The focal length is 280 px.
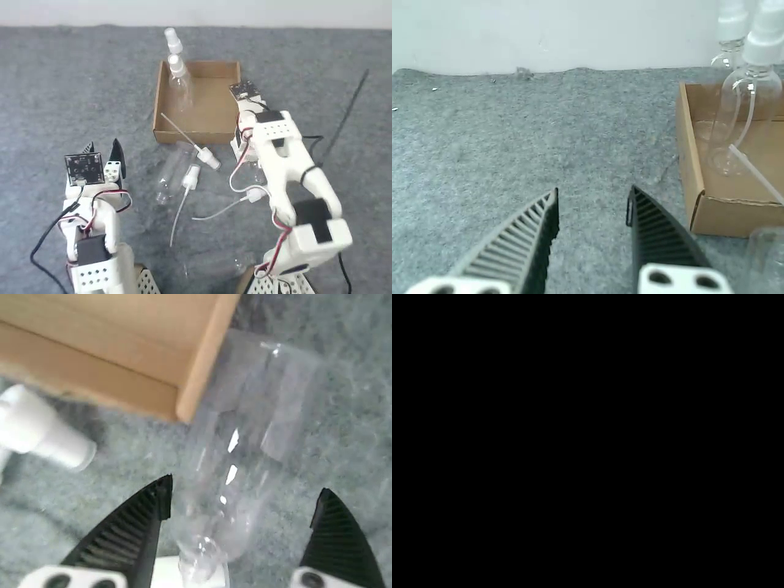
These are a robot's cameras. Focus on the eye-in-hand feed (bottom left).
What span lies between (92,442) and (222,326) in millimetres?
88

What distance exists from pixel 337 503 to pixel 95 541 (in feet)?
0.29

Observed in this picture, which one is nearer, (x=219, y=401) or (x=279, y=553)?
(x=219, y=401)

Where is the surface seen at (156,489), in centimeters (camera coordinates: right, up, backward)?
(-1.9, -2.0, -11.7)

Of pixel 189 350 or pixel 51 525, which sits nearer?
pixel 189 350

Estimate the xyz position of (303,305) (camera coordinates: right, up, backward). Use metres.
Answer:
(0.047, 0.063, -0.127)

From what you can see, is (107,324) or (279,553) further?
(279,553)

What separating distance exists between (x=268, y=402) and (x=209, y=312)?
0.05 meters

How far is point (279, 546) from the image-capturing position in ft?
0.51

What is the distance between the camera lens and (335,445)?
143 mm

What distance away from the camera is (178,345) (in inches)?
5.07

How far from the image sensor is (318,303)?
127 mm

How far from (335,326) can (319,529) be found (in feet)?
0.31

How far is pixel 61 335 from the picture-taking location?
0.417 ft

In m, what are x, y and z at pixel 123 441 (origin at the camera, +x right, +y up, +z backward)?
(-0.040, 0.000, -0.141)

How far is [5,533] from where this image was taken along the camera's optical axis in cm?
15.4

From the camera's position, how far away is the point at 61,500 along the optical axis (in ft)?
0.49

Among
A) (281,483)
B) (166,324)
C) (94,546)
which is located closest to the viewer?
(94,546)

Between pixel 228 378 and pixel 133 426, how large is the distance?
5.3 cm

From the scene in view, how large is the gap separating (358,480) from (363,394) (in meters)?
0.04

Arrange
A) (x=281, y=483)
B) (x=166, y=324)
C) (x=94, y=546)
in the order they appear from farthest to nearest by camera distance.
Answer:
1. (x=281, y=483)
2. (x=166, y=324)
3. (x=94, y=546)

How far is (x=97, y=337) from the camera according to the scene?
5.03 inches

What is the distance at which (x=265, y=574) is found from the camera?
161 mm
